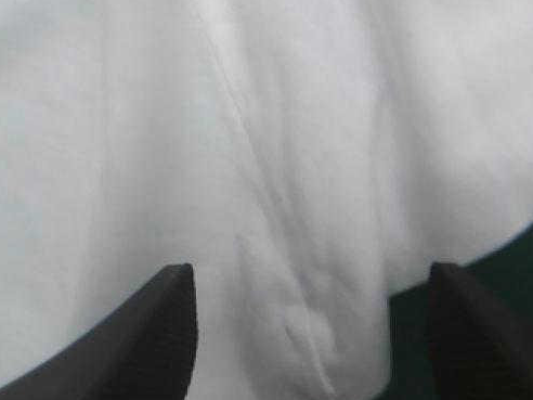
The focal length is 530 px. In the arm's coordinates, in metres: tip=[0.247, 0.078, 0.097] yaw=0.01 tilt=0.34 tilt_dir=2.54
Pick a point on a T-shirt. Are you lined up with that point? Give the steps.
T-shirt: pixel (308, 113)
Going straight down, the gripper lands at: (323, 276)
Gap right in the picture ≈ -0.005 m
Gap up in the picture ≈ 0.042 m
Picture right, in the arm's axes = (cos(yaw), sin(yaw)) = (cos(0.01), sin(0.01)) = (1.000, 0.010)
Picture up, in the arm's axes = (-sin(yaw), cos(yaw)) = (-0.010, 1.000)
Move = gap right · picture right + gap up · picture up = -0.005 · (1.000, 0.010) + 0.042 · (-0.010, 1.000) = (-0.005, 0.042) m
Target = tip + move = (0.247, 0.078) + (-0.005, 0.042) = (0.242, 0.120) m
Distance to move = √((-0.005)² + 0.042²) = 0.042 m
Lined up (within 0.02 m)? 0.042 ≥ 0.02, so no
